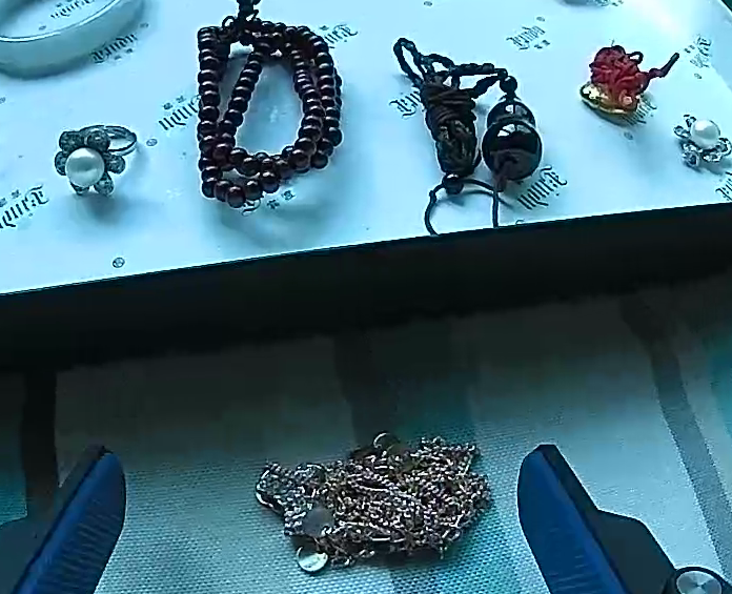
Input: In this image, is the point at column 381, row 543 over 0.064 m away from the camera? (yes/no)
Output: Yes
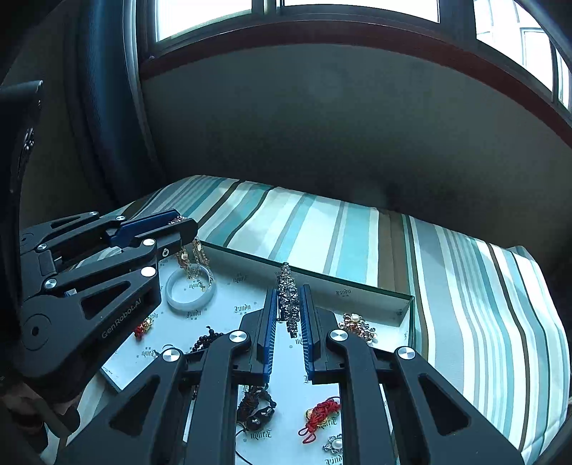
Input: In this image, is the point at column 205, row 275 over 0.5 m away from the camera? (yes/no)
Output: No
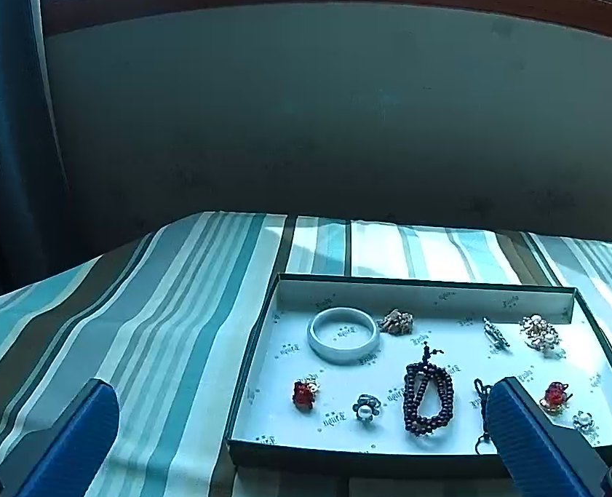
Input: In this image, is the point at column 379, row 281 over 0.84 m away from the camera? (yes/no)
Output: No
